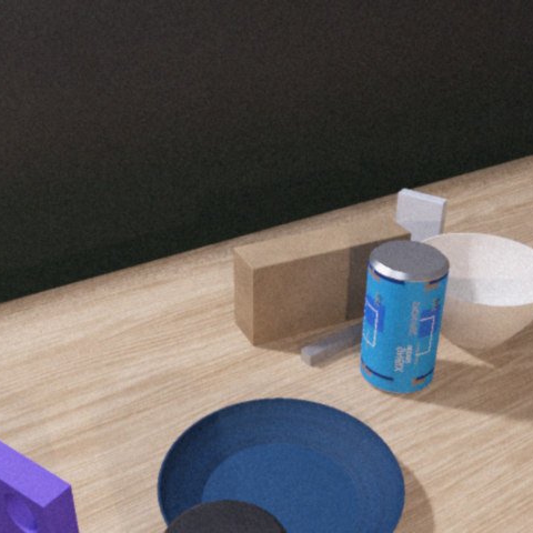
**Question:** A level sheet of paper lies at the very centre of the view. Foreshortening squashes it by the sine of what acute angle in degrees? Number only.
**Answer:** 30

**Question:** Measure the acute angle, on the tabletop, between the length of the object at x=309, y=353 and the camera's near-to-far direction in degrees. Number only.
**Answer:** 53

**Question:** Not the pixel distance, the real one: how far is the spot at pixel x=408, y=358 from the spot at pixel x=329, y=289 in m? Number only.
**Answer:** 0.123

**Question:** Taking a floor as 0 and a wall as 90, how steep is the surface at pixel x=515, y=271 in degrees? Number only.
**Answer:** 66

